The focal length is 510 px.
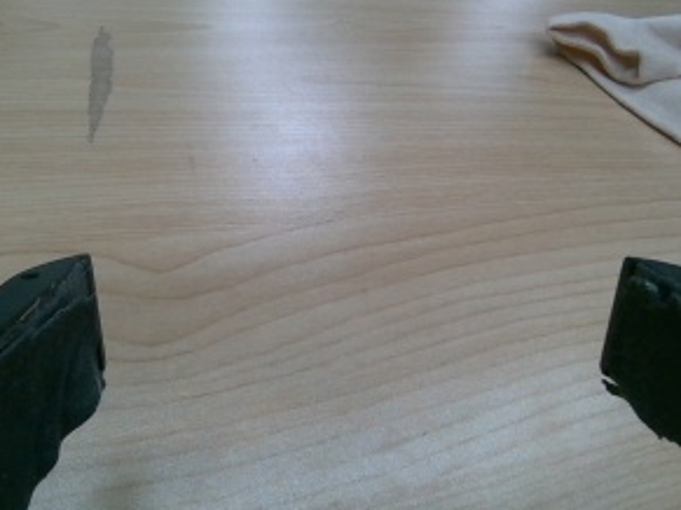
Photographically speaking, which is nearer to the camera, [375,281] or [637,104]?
[375,281]

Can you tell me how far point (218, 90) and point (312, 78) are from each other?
45 mm

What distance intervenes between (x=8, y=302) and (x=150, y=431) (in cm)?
5.8

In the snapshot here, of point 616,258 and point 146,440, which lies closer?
point 146,440

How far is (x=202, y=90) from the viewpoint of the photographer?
212mm

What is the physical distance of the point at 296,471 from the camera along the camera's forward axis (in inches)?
4.45

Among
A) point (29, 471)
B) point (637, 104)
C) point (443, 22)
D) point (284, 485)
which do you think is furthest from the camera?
point (443, 22)

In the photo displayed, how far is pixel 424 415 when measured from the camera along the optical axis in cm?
12.9

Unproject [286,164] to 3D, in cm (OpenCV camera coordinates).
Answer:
(-2.0, -3.3, 18.8)

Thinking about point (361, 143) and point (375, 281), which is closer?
point (375, 281)

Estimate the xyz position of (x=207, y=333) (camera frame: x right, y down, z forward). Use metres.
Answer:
(-0.036, 0.021, 0.133)

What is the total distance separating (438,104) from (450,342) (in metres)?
0.13

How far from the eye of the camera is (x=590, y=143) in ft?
0.78

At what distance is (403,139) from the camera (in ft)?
0.70

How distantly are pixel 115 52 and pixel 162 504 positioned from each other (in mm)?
195

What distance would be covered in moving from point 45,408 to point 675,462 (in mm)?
146

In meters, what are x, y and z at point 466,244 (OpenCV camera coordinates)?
(0.042, -0.003, 0.175)

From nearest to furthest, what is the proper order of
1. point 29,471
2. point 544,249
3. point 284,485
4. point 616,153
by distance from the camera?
point 29,471
point 284,485
point 544,249
point 616,153

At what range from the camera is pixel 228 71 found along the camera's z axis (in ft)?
0.74

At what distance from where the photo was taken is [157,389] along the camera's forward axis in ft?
0.39

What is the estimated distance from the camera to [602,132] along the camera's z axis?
0.25 metres

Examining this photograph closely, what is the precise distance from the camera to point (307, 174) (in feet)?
0.61
